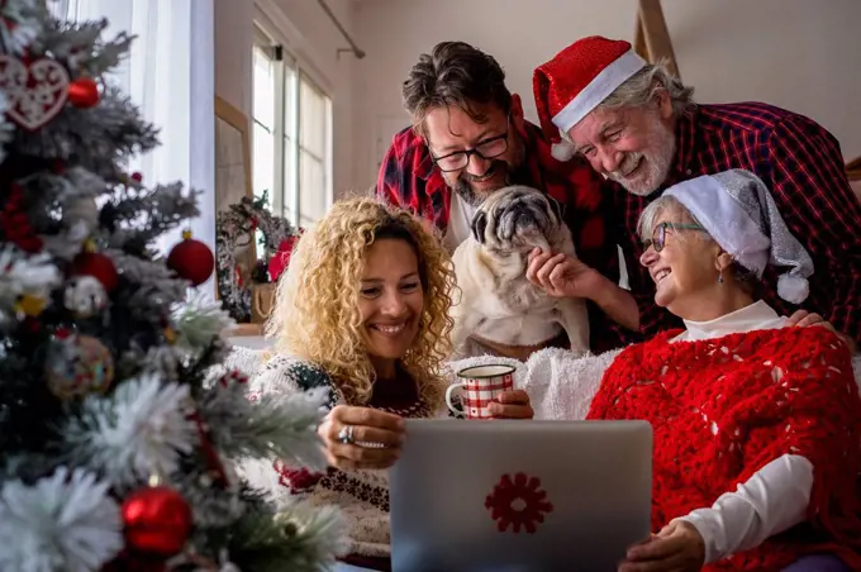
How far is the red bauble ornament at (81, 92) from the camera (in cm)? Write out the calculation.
Endpoints: (67, 94), (99, 94)
True size: about 2.7 cm
Size in the image = 99 - 67 = 32 px
Focal length: about 890 px
Depth = focal length * true size / size in the image = 890 * 2.7 / 32 = 75.1 cm
